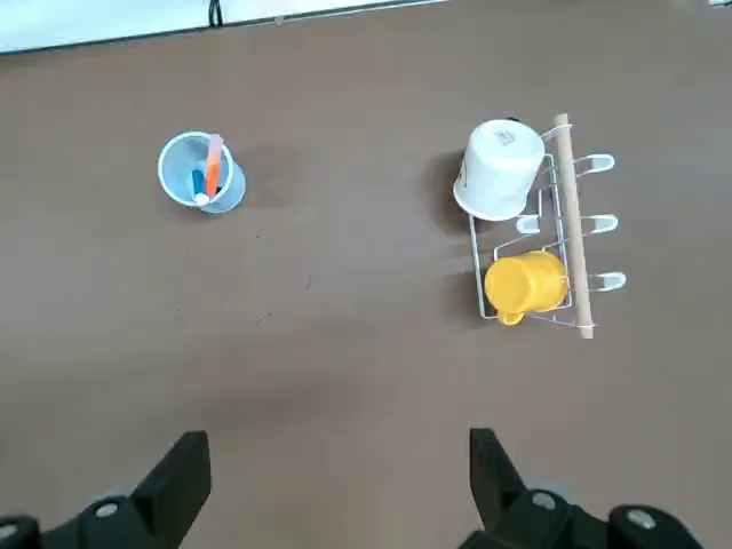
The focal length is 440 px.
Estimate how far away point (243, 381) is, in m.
0.639
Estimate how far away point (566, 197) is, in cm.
48.6
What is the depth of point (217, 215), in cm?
63.1
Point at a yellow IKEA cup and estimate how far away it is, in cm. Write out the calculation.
Position in the image: (527, 283)
Edge pixels: (488, 299), (564, 268)
Size in pixels = sqrt((564 - 488)^2 + (299 - 268)^2) = 82 px
Real size ≈ 9.8 cm
Depth = focal length * real size / size in pixels = 440 * 9.8 / 82 = 52.6 cm
